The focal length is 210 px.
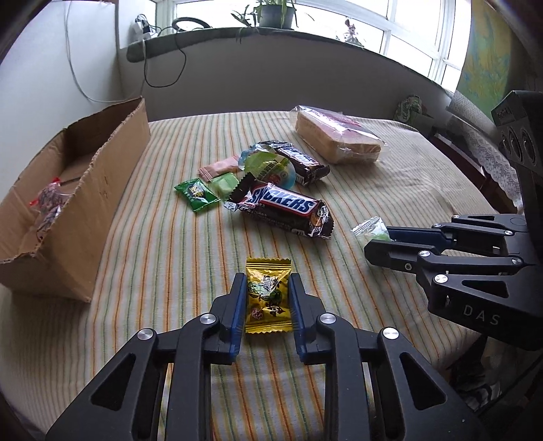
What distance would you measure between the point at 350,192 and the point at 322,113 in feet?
0.391

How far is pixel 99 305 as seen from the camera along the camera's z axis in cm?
10.0

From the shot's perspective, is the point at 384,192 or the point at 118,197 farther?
the point at 384,192

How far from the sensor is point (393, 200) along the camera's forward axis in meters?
0.195

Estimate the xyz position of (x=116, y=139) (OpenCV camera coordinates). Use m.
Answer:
(-0.134, -0.077, 0.138)

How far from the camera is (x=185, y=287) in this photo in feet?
0.397

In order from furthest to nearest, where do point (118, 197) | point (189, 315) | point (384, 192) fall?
point (384, 192) → point (118, 197) → point (189, 315)

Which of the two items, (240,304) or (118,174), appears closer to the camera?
(240,304)

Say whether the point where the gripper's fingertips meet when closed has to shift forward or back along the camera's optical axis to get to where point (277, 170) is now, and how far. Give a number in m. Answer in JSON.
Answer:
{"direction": "forward", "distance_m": 0.047}

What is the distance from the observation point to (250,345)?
0.102m

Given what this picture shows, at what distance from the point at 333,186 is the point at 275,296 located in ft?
0.447

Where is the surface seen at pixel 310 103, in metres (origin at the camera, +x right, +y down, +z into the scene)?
(0.156, -0.453, 0.672)

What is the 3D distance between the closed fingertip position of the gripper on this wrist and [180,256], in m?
0.062

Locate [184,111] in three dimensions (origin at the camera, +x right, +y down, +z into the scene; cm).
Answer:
(-29.0, -39.5, 60.5)

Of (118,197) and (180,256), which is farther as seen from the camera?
(118,197)

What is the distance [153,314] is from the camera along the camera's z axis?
106mm

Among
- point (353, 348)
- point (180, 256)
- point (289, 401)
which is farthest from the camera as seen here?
point (180, 256)

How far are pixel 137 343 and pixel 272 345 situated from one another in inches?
2.84

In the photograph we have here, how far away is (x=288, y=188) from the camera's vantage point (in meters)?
0.177

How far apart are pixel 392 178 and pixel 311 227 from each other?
16.3 cm

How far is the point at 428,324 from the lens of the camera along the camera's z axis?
4.28 inches

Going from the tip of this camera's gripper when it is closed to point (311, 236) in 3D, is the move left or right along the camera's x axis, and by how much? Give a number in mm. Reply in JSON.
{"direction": "right", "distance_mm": 31}

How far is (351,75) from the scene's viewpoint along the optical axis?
0.595 metres

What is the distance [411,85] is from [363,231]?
0.986m

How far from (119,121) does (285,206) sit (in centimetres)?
27.6

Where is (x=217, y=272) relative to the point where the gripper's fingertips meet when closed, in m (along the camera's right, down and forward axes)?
(-0.032, -0.005, 0.001)

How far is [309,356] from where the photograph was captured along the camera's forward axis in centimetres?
6.4
